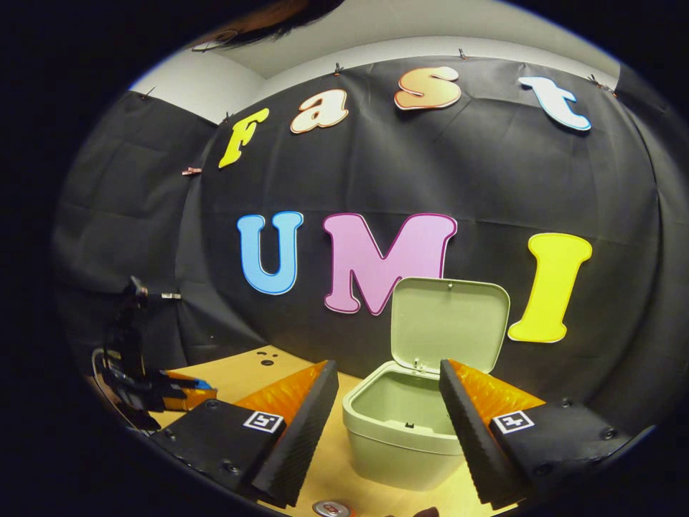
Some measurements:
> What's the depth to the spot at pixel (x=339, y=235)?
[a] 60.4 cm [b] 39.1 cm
a
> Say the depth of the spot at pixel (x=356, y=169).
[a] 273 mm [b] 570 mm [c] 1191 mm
b
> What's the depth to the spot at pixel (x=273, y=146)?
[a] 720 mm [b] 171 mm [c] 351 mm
a
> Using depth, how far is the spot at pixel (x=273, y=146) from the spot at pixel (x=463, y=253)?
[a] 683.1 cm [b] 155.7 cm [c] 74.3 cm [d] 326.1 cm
c
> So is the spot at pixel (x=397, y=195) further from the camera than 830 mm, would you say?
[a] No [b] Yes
a
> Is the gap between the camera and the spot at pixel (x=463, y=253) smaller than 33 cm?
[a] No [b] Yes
a
